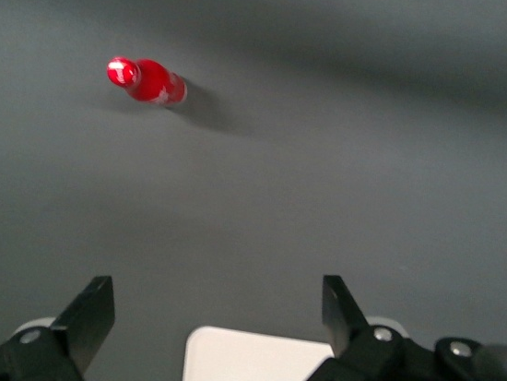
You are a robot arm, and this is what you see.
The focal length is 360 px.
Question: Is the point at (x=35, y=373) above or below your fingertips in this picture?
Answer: below

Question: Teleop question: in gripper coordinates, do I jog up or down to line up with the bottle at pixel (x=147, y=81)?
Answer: up

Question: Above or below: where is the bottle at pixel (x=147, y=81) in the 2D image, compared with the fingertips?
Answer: above

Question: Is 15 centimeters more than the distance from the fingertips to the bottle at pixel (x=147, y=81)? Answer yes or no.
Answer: no

